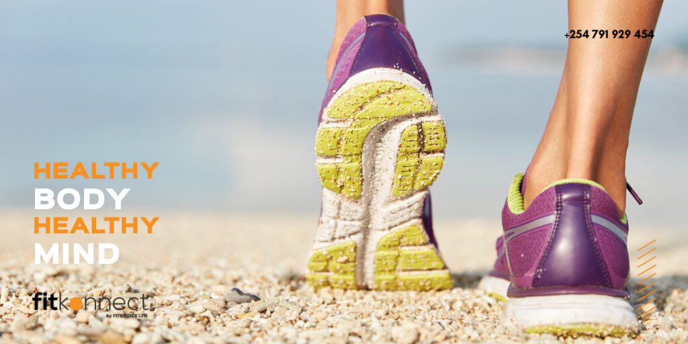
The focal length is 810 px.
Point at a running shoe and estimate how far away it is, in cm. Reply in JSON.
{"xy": [378, 167], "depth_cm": 50.0}
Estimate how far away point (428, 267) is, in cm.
53.8
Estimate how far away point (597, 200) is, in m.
0.421
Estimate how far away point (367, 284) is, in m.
0.545
